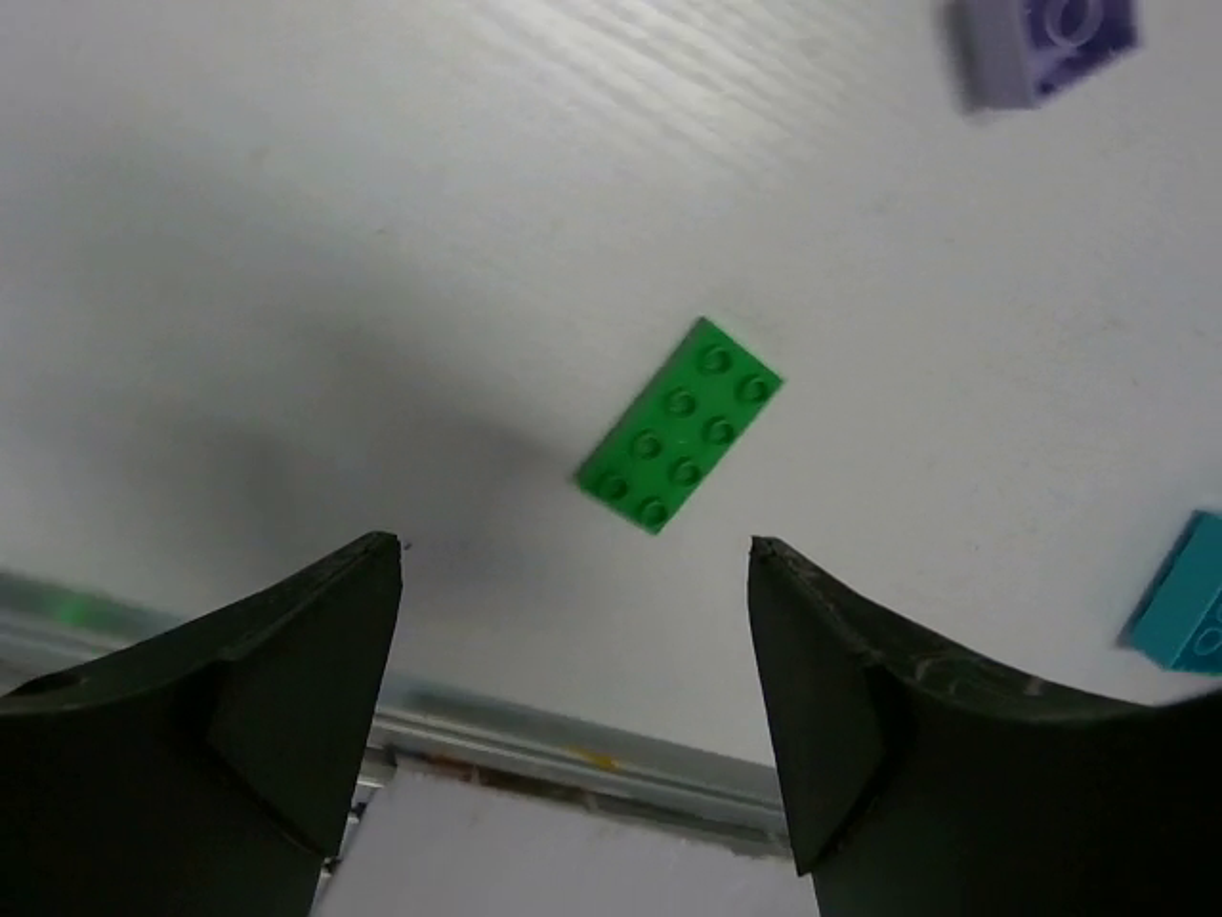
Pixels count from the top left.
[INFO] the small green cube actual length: 2.4 inches
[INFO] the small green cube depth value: 8.8 inches
